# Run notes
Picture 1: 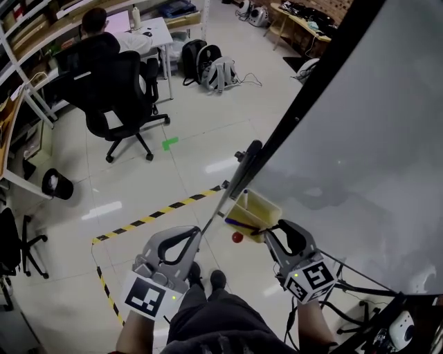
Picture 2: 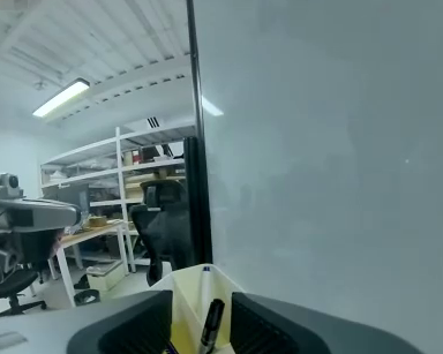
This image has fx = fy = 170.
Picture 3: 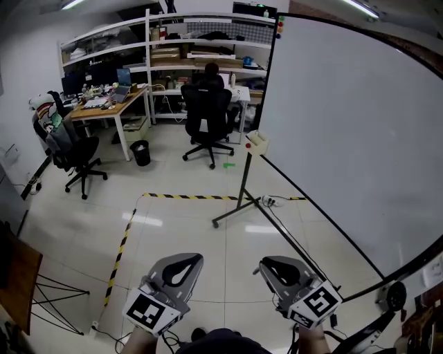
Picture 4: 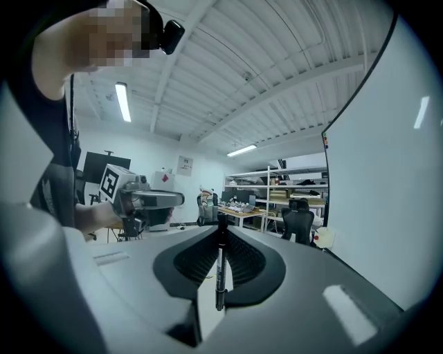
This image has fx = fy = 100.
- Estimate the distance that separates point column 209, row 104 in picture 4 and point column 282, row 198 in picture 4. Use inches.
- 104.1 in.
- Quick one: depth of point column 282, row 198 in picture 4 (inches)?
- 90.0 in.
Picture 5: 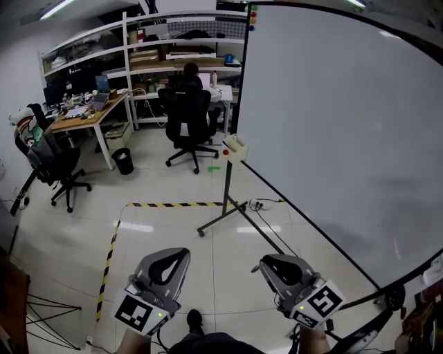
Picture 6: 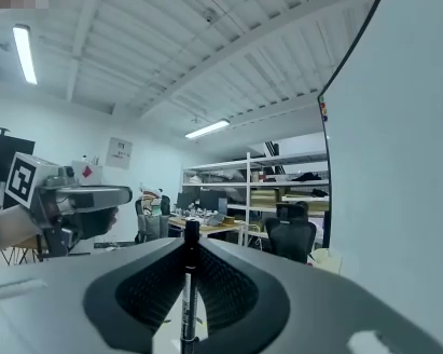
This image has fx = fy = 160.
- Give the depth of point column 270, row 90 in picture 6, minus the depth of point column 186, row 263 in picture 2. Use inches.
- 56.0 in.
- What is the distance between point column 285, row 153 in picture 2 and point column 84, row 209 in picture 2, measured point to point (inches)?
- 77.6 in.
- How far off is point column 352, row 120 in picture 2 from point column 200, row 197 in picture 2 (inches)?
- 7.2 in.
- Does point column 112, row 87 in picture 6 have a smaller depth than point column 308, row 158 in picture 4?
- Yep.
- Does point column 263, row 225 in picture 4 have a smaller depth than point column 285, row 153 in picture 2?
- Nope.
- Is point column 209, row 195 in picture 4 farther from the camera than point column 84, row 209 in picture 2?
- Yep.
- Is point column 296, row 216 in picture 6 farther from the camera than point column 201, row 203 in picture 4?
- Nope.
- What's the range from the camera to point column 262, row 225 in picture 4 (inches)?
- 98.5 in.
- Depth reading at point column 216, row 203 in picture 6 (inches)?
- 108.3 in.
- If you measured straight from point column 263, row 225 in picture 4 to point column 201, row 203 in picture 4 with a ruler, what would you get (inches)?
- 70.7 in.
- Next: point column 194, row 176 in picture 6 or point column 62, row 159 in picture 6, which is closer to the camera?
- Point column 62, row 159 in picture 6.
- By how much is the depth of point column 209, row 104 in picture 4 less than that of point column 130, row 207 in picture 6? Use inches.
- 39.3 in.
